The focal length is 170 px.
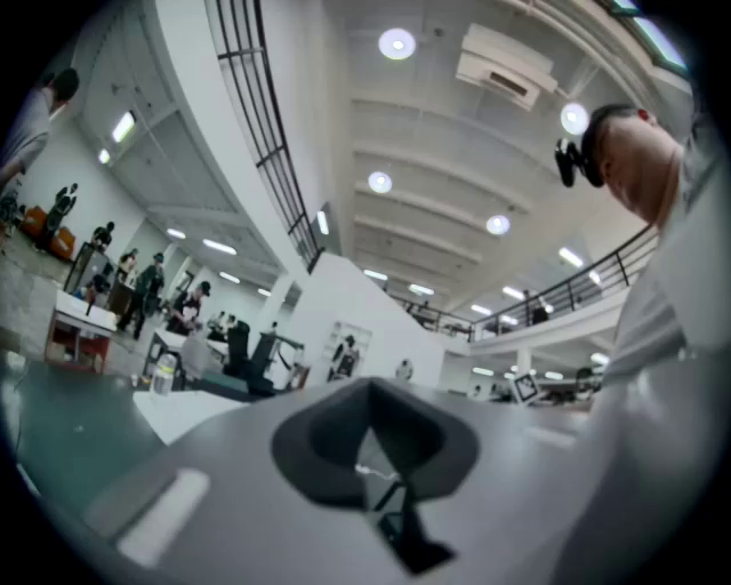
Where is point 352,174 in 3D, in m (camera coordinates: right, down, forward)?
(-0.459, -3.738, 4.793)

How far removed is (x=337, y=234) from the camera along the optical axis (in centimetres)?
591.5

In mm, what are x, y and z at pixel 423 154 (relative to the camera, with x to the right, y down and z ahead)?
(1521, -3741, 3811)

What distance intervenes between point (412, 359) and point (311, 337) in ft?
8.104

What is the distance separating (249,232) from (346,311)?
277.8 cm

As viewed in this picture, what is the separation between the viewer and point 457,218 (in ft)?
16.557

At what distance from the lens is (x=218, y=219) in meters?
2.361

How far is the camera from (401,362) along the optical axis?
12.622 feet

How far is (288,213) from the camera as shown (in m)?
3.060

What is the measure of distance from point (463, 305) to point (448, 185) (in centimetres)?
533.4

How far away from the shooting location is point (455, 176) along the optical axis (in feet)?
12.616

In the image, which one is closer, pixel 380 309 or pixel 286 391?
pixel 286 391

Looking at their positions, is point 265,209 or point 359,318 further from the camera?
point 359,318

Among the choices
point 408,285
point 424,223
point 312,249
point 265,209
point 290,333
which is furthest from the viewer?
point 408,285

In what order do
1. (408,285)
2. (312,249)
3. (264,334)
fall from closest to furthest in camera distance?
(264,334) < (312,249) < (408,285)

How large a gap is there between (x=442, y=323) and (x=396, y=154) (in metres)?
5.914

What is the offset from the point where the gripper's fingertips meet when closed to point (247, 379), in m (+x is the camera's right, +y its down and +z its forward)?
(-1.461, 1.008, 1.606)

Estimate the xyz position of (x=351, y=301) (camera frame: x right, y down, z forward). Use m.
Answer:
(-0.399, 0.212, 4.340)

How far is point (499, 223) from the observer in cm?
340.4

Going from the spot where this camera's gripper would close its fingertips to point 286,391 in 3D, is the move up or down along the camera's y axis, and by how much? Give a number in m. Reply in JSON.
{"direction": "down", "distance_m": 1.694}

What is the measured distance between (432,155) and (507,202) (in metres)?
2.690

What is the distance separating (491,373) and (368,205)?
8.764 metres

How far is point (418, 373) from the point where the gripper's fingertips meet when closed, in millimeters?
4301

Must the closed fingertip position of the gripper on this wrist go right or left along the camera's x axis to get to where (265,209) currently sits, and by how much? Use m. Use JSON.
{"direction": "left", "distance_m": 1.521}

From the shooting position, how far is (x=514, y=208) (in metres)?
3.487

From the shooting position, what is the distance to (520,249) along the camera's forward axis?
4175 mm

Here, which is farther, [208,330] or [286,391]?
[208,330]
